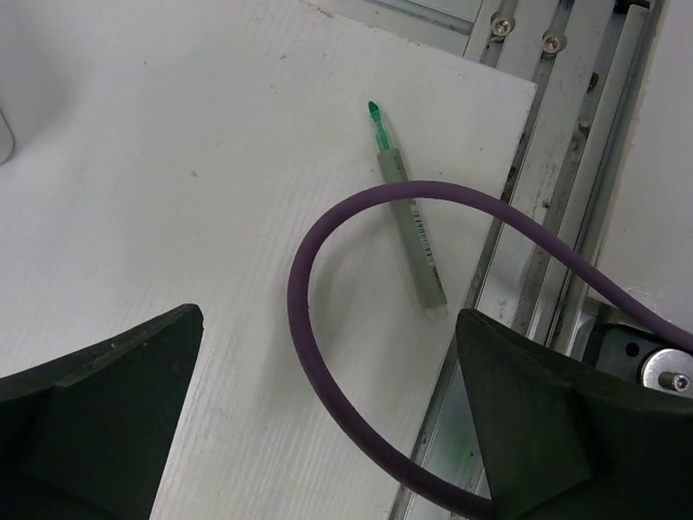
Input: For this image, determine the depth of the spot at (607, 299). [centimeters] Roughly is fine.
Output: About 19 centimeters
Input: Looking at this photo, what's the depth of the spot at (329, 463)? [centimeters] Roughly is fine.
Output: About 19 centimeters
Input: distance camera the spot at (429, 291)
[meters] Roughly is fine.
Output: About 0.19 meters
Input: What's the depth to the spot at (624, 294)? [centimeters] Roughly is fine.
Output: About 18 centimeters
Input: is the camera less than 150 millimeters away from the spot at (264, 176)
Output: No
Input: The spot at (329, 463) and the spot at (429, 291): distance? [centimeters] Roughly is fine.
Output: About 9 centimeters
